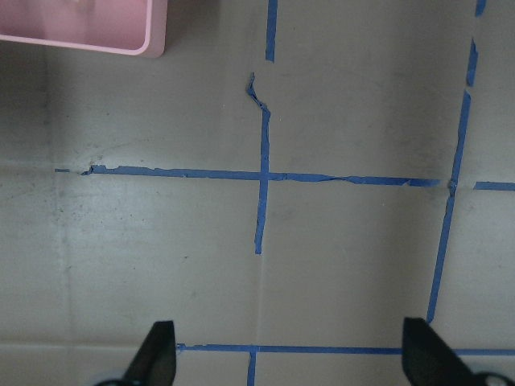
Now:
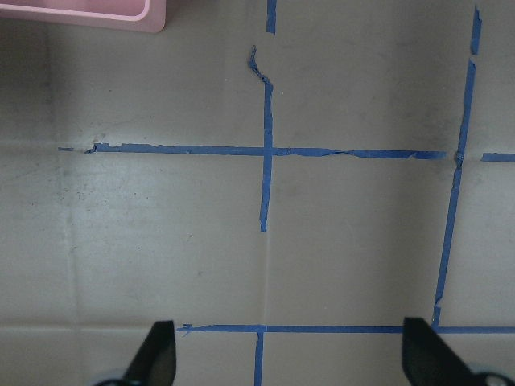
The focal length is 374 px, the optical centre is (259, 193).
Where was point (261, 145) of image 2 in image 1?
[258, 170]
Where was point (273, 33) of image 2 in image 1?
[272, 61]
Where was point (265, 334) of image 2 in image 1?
[258, 354]
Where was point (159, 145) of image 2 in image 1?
[156, 169]
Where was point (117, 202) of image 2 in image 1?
[113, 223]
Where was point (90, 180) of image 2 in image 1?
[86, 201]
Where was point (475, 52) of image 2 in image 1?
[470, 84]
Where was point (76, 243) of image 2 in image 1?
[71, 263]
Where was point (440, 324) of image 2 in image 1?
hidden
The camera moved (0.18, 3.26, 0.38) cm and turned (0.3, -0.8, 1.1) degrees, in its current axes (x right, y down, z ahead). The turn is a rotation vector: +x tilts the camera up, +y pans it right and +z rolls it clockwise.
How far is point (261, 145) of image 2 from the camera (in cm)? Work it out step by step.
Same point in image 1: (258, 170)
Lens distortion: small
Without the rotation = (258, 170) rotated by (-0.3, 0.8, -1.1) degrees = (263, 172)
Parallax in y = 172 − 145 = 27 px
Pixels from centre = 172 − 193 = -21 px
Depth = (focal length × move down − pixels from centre × move ahead) ÷ parallax = (374 × 3.26 − (-21) × 0.38) ÷ 27 = (1219.24 − (-7.98)) ÷ 27 = 1227.22 ÷ 27 = 45.5 cm
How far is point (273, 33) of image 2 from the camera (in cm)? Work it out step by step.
Same point in image 1: (272, 61)
Lens distortion: small
Without the rotation = (272, 61) rotated by (-0.3, 0.8, -1.1) degrees = (275, 63)
Parallax in y = 63 − 33 = 30 px
Pixels from centre = 63 − 193 = -130 px
Depth = (focal length × move down − pixels from centre × move ahead) ÷ parallax = (374 × 3.26 − (-130) × 0.38) ÷ 30 = (1219.24 − (-49.4)) ÷ 30 = 1268.64 ÷ 30 = 42.3 cm
